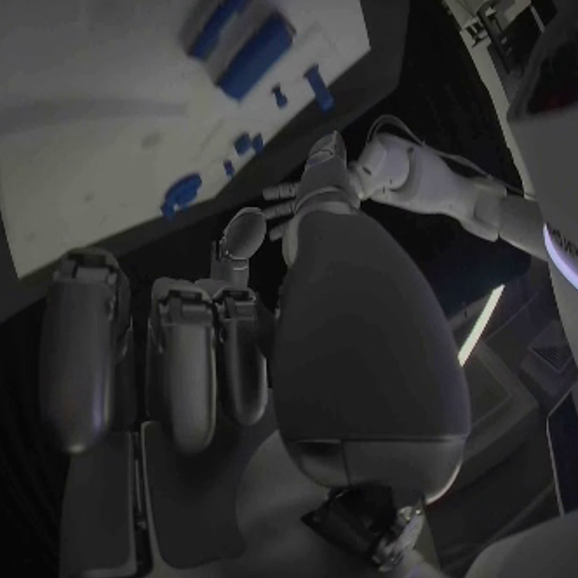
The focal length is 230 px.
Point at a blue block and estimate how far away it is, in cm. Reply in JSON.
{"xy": [274, 39], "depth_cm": 14.0}
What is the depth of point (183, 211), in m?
0.470
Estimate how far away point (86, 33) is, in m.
0.082
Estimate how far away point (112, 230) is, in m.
0.307
